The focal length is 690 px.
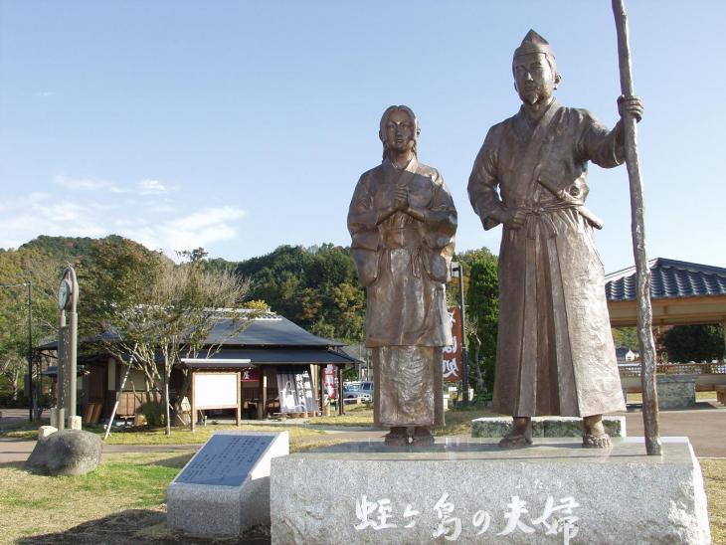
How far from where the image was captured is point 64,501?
8328mm

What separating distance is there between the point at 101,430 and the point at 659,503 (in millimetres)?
19428

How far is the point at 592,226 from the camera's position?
4.83 meters

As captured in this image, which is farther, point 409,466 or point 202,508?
point 202,508

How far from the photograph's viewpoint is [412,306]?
5105 mm

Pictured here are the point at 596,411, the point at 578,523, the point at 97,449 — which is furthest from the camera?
the point at 97,449

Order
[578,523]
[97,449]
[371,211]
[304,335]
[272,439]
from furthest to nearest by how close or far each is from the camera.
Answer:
1. [304,335]
2. [97,449]
3. [272,439]
4. [371,211]
5. [578,523]

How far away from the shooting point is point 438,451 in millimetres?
4512

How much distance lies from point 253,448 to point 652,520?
4034mm

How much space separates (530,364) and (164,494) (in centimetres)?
566

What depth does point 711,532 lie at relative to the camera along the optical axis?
5.22 metres

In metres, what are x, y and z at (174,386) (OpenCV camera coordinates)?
(-6.75, 4.08, 24.59)

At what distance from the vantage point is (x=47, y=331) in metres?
38.0

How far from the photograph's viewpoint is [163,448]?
15.3 m

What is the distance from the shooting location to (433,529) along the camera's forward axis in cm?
388

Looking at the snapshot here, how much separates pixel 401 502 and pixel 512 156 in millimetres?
2488

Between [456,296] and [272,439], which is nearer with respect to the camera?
[272,439]

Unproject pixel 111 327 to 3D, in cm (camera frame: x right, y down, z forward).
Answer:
(-713, 157, 1948)

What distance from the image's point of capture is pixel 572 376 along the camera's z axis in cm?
449

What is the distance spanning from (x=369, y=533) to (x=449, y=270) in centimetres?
206

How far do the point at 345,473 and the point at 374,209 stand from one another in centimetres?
208

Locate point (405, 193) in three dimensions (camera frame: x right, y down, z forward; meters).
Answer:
(0.32, -0.59, 5.14)

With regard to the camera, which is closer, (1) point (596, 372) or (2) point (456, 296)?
(1) point (596, 372)
